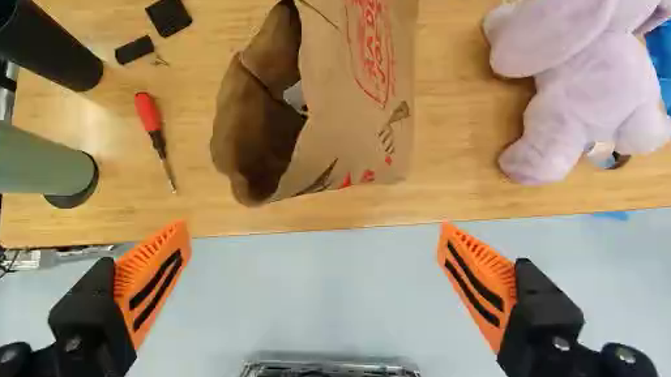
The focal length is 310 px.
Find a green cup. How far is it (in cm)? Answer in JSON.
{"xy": [8, 157], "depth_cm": 34.0}
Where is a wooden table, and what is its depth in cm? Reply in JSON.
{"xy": [458, 127], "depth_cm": 48.3}
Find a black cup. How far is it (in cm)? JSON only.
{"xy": [29, 34], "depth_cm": 38.6}
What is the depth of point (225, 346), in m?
1.08
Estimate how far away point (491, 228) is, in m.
1.11
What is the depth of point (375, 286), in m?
1.09
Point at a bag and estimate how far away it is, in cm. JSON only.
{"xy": [366, 54], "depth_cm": 31.5}
